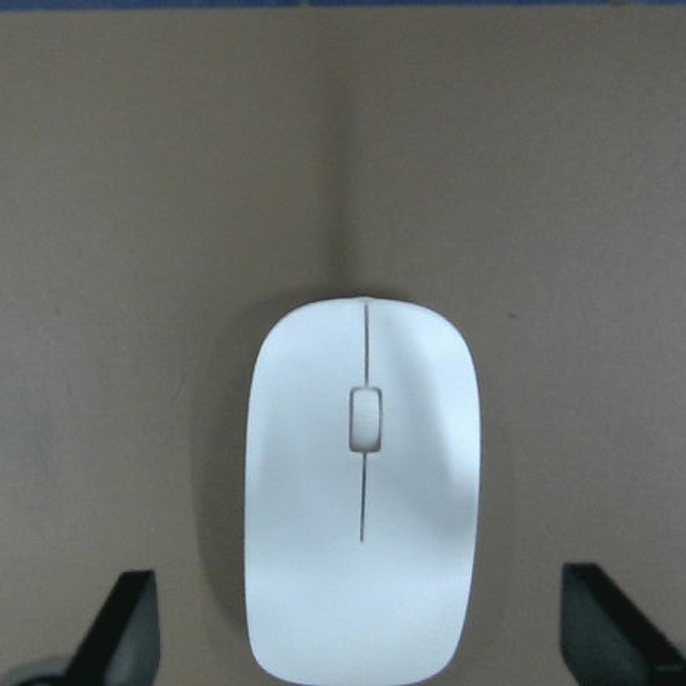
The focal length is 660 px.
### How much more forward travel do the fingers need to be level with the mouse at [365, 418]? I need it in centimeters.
1.1 cm

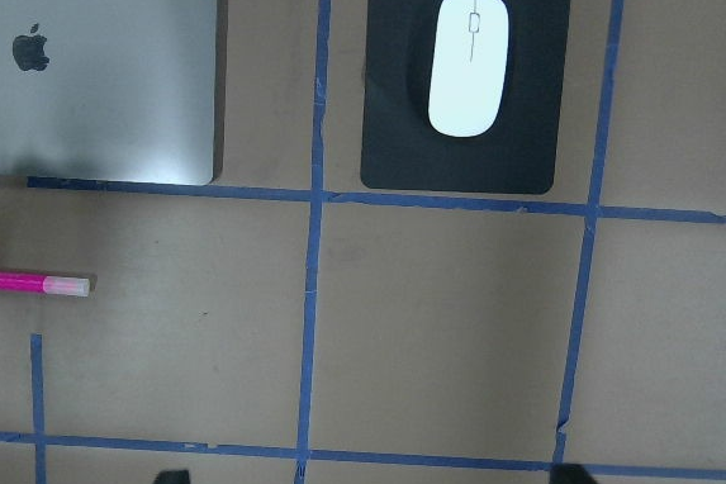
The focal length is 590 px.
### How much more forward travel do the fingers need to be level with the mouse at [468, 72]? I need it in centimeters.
33.1 cm

